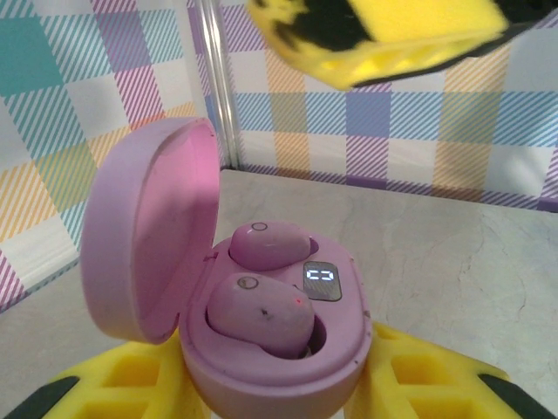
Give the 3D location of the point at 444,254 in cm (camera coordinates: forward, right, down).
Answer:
(46.5, 23.2, 6.0)

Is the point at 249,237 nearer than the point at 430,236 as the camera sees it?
Yes

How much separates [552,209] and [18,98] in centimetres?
85.5

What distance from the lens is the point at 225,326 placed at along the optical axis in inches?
2.45

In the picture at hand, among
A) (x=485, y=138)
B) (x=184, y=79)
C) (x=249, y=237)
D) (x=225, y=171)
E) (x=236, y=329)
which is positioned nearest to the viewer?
(x=236, y=329)

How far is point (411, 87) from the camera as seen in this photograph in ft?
2.009

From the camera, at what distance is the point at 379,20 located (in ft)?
0.225

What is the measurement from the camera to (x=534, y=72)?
0.519 meters

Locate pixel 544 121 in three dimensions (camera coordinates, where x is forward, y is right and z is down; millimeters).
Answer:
(540, 432, -142)

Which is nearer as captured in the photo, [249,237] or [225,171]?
[249,237]

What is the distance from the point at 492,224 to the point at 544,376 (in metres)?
0.261

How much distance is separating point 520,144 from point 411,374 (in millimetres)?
651

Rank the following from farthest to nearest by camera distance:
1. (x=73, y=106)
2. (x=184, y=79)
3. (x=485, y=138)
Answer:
1. (x=184, y=79)
2. (x=485, y=138)
3. (x=73, y=106)

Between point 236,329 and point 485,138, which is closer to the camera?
point 236,329

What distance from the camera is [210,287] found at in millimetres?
75

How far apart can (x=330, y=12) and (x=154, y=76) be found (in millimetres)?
668

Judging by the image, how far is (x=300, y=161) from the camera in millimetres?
802

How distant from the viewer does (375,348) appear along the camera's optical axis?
6.7 cm

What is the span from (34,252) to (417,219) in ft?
1.932

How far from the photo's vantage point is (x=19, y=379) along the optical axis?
14.20 inches

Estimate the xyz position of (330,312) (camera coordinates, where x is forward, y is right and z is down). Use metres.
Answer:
(0.068, 0.011, 0.020)

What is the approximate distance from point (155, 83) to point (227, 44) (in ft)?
0.652

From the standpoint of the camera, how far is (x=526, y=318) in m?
0.358
